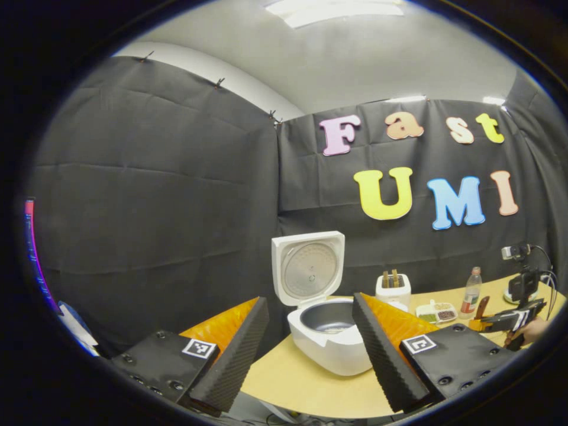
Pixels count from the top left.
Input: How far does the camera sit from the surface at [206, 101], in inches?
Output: 33.4
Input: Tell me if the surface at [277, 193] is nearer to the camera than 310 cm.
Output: Yes
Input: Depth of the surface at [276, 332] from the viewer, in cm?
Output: 104.3
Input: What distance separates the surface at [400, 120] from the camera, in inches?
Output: 36.4
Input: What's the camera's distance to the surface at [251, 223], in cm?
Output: 108.3
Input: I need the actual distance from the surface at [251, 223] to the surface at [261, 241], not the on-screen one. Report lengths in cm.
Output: 14.3
